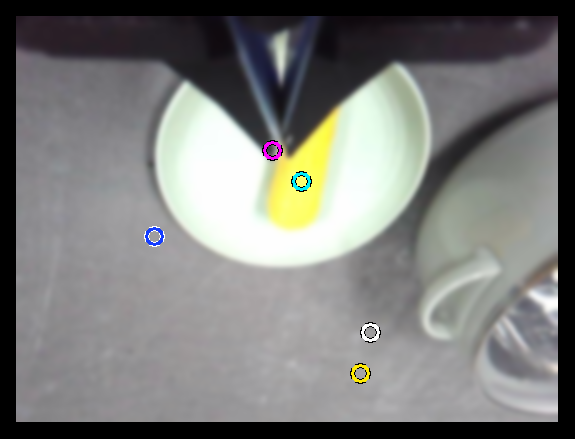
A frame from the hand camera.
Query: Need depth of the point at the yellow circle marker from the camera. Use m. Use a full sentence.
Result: From the lens, the point at the yellow circle marker is about 0.570m away.
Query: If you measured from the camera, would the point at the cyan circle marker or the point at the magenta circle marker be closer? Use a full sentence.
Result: Between the point at the cyan circle marker and the point at the magenta circle marker, the lens is nearest to the point at the magenta circle marker.
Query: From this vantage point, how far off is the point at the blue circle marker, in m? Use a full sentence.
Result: From the viewpoint of this photo, the point at the blue circle marker is 0.387m away.
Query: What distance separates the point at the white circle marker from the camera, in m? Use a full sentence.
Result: The depth of the point at the white circle marker is 0.515m.
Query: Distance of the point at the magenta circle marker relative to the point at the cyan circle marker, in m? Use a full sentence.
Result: The point at the cyan circle marker and the point at the magenta circle marker are 0.193m apart.
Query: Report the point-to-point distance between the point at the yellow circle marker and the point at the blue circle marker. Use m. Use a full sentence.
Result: The Euclidean distance from the point at the yellow circle marker to the point at the blue circle marker measures 0.337m.
